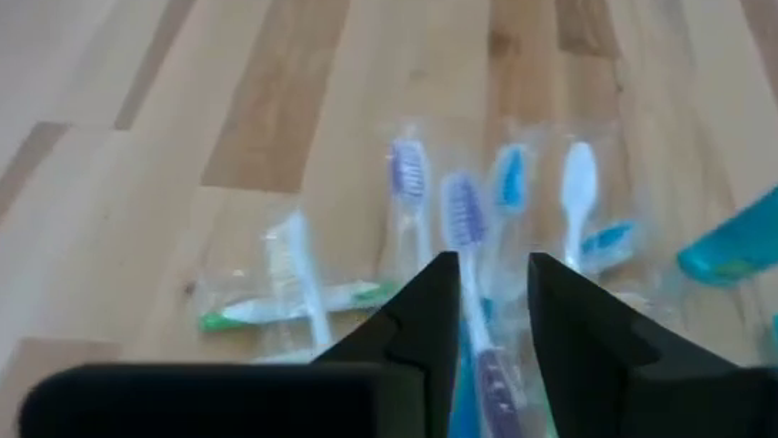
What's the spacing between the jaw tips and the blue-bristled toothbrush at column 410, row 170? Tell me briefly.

That's about 9.4 centimeters.

